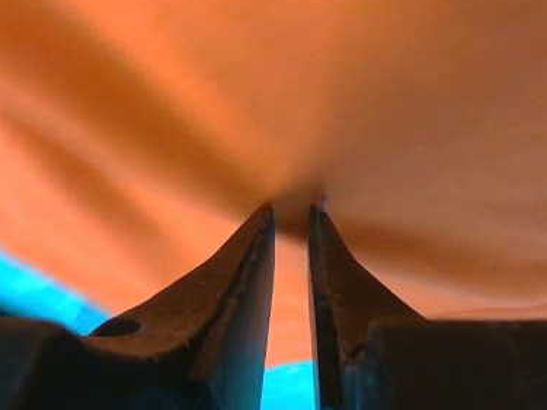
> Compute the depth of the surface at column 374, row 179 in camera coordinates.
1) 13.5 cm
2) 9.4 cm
1
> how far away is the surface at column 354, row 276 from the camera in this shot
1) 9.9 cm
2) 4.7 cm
1
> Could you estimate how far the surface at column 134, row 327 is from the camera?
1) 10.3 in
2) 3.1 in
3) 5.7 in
2
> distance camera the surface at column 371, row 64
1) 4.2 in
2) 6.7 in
1
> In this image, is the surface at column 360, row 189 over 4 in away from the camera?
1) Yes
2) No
1
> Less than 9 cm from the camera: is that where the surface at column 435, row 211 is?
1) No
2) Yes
1
